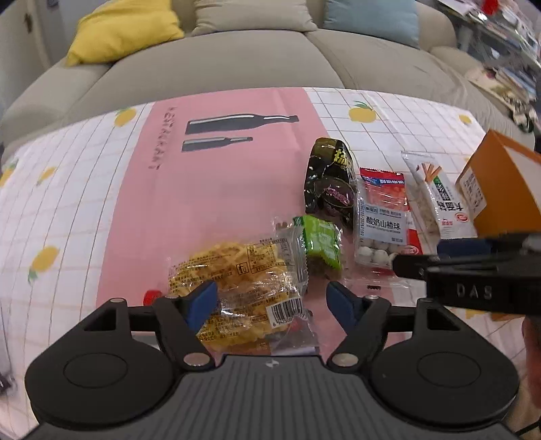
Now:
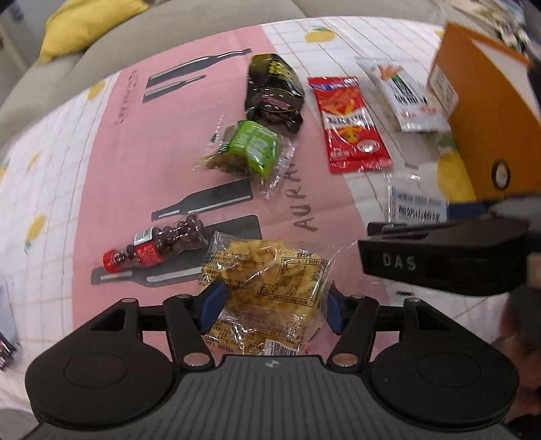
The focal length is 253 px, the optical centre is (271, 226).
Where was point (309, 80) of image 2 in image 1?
[362, 170]
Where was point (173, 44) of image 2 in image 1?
[213, 88]
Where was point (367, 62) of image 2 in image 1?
[413, 160]
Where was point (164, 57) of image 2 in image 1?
[204, 100]
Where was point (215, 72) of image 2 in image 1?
[262, 136]
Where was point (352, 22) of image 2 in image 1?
[389, 100]
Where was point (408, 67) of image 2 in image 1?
[442, 162]
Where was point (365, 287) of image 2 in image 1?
hidden
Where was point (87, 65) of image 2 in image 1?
[115, 83]
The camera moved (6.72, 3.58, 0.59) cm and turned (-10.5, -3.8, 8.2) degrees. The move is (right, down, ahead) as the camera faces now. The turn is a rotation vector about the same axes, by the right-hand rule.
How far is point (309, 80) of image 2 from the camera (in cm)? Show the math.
Match in image 1: (362, 170)
Lens distortion: too large to triangulate
Depth by eye ≈ 26.1 cm
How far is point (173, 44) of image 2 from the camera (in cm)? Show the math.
Match in image 1: (213, 88)
Lens distortion: too large to triangulate
Depth by eye ≈ 38.6 cm
